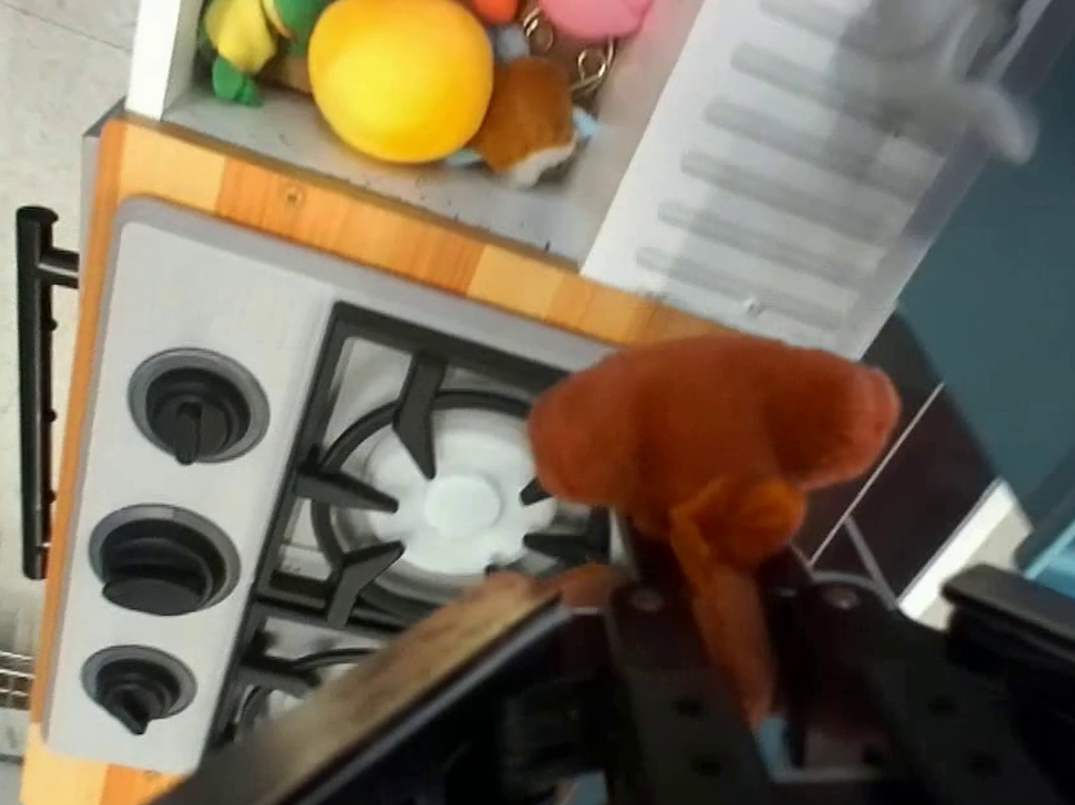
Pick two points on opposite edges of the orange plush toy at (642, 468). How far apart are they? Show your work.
Actual size: about 4.6 cm
Endpoints: (530, 419), (794, 534)
Apparent size = sqrt((794 - 530)^2 + (534 - 419)^2) = 288 px
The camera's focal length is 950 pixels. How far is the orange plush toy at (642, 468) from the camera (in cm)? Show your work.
Distance = focal length * actual size / apparent size = 950 * 4.6 / 288 = 15.2 cm
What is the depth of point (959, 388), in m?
0.265
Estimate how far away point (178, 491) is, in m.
0.372
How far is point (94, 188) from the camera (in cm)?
31.3
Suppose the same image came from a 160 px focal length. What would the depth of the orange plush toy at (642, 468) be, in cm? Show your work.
Distance = focal length * actual size / apparent size = 160 * 4.6 / 288 = 2.6 cm
